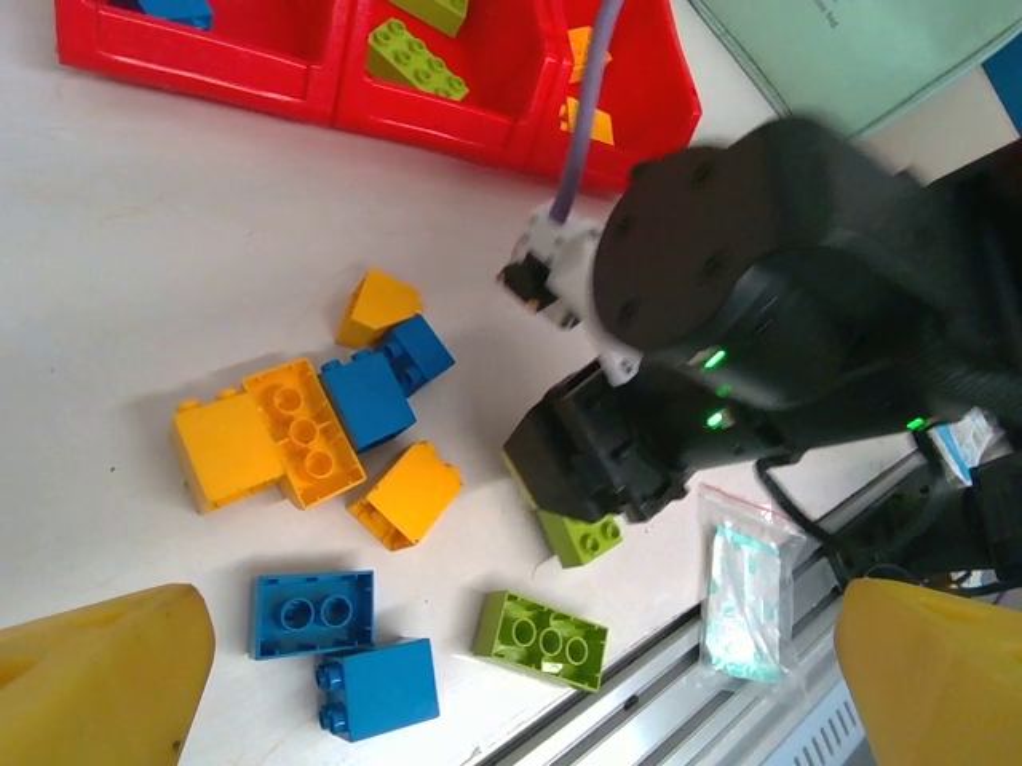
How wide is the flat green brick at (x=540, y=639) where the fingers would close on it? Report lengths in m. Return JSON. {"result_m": 0.031}
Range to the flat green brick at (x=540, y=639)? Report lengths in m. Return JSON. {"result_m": 0.306}
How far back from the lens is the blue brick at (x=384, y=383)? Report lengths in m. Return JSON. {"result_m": 0.295}
